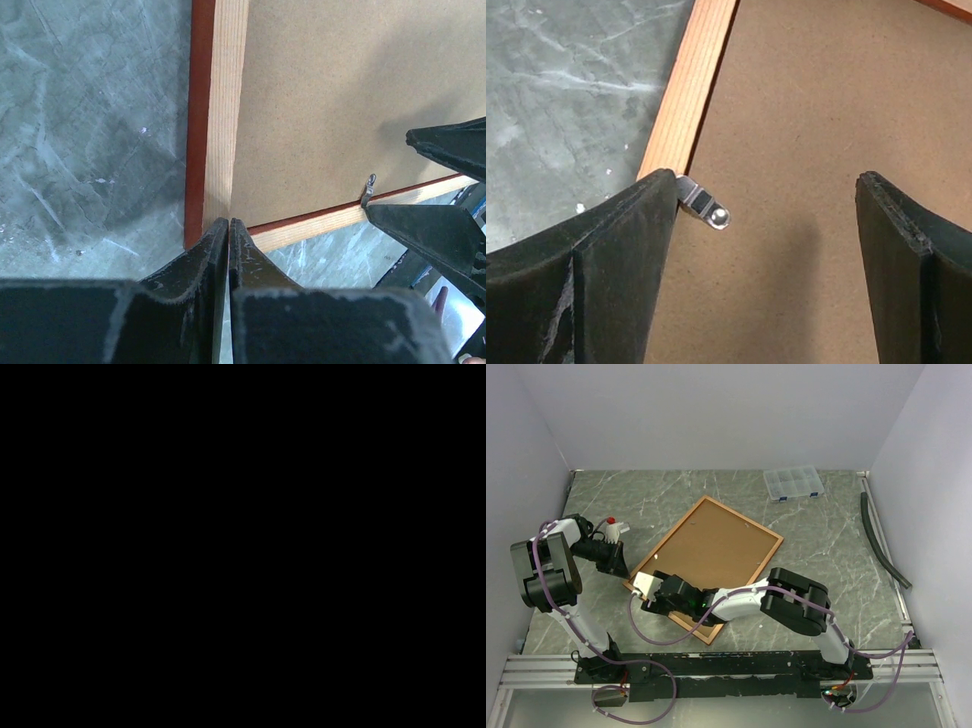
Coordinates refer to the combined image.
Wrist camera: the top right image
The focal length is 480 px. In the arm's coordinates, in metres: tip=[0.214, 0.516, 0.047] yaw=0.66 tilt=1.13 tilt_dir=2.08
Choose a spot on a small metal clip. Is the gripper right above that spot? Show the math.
Small metal clip: at (701, 201)
Going straight down, the gripper lands at: (750, 188)
Error right in the image ~ -0.017 m
Error up in the image ~ -0.006 m
Image right, in the arm's axes = (cos(yaw), sin(yaw)) = (cos(0.66), sin(0.66)) = (0.790, 0.613)
Image up, in the arm's axes = (-sin(yaw), cos(yaw)) = (-0.613, 0.790)
Move = error right * image right + error up * image up = -0.017 * (0.790, 0.613) + (-0.006) * (-0.613, 0.790) = (-0.010, -0.015) m
Goal = tip + move = (0.214, 0.516) + (-0.010, -0.015) = (0.204, 0.501) m
Distance to move = sqrt((-0.010)**2 + (-0.015)**2) = 0.018 m
Lined up (within 0.02 m)? 0.018 < 0.02, so yes
